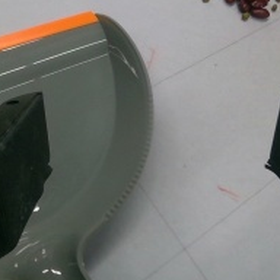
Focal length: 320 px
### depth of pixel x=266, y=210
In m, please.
~0.178 m.

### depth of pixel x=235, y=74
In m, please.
~0.218 m.

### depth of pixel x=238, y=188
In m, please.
~0.183 m.

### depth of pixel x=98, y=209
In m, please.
~0.169 m.

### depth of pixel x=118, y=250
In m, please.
~0.162 m.

